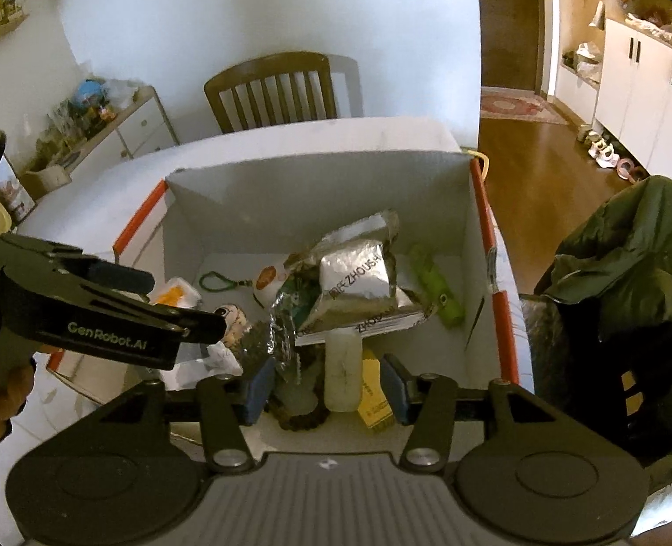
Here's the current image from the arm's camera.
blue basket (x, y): no blue basket in view
